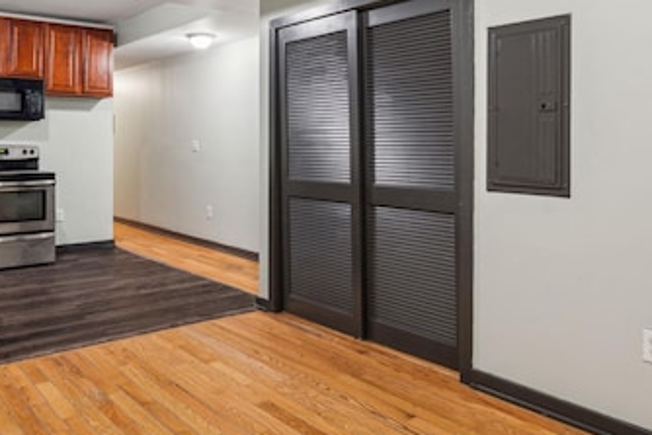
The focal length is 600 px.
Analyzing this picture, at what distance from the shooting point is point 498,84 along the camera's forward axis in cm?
274

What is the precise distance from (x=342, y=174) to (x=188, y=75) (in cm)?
369

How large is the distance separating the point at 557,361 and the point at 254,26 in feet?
12.3

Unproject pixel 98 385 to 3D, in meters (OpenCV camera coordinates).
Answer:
(-1.09, 0.79, 2.86)

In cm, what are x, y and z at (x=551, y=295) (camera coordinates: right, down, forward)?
(94, 31, 270)

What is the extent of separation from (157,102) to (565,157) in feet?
18.9

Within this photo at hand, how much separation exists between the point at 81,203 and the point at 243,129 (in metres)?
1.90

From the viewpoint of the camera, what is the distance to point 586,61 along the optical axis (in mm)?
2460

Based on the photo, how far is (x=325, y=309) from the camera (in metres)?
3.86

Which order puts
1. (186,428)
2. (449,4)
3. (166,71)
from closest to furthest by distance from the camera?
(186,428), (449,4), (166,71)

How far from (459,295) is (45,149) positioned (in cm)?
459

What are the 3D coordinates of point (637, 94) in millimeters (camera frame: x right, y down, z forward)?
(1170, -479, 2346)

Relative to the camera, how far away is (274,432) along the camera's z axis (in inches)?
98.3

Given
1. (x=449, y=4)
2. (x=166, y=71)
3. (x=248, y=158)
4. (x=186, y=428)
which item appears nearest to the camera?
(x=186, y=428)

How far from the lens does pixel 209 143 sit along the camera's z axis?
20.9ft

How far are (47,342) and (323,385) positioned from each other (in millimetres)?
1649

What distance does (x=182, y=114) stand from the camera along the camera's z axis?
6.80m

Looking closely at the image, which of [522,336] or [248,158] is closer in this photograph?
[522,336]

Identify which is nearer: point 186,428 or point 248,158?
point 186,428

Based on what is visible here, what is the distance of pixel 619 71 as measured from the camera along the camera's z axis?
2.38 meters

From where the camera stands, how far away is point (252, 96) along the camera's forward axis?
19.0ft

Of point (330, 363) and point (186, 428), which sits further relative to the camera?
point (330, 363)

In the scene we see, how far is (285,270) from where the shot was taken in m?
4.13
